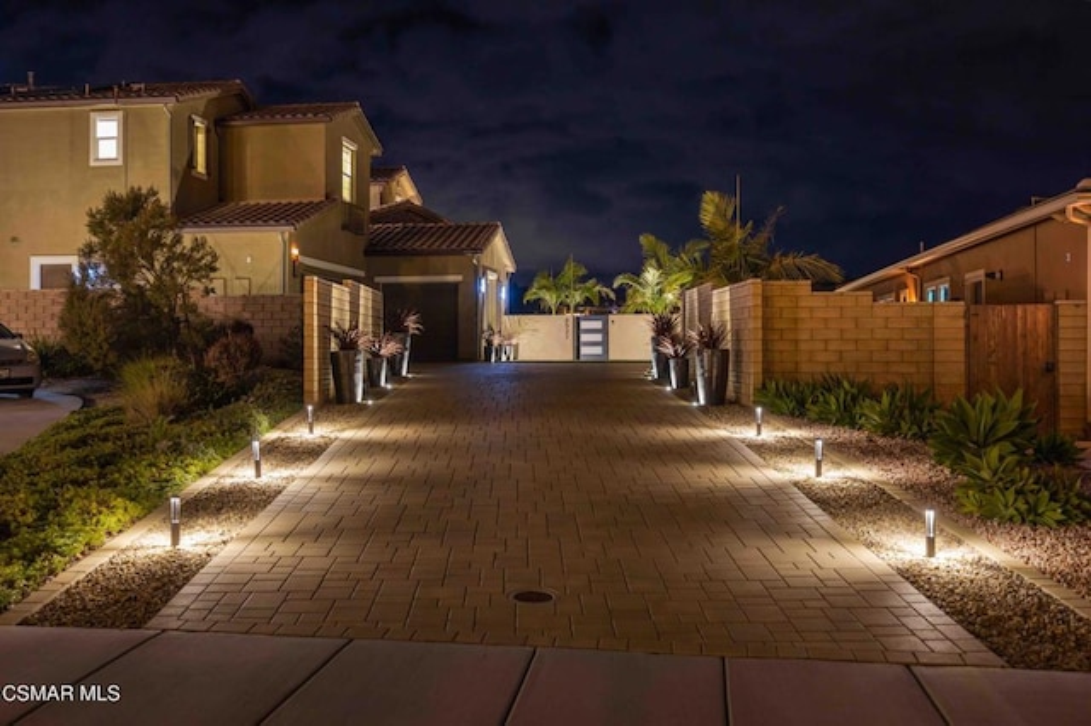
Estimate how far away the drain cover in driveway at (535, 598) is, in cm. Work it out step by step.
Edges: (511, 596), (554, 597)
Actual size ~ 26.5 cm
Apparent size = sqrt((554 - 511)**2 + (597 - 596)**2) = 43 px
Focal length ~ 1050 px
Distance from the camera = focal length * actual size / apparent size = 1050 * 26.5 / 43 = 647.1 cm
